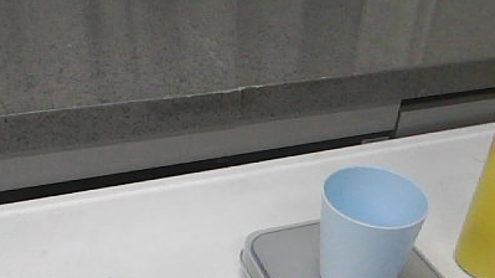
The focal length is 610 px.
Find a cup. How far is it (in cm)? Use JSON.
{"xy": [374, 210], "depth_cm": 46.1}
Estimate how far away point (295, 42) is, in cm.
72.0
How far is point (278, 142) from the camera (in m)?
0.691
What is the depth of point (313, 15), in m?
0.804
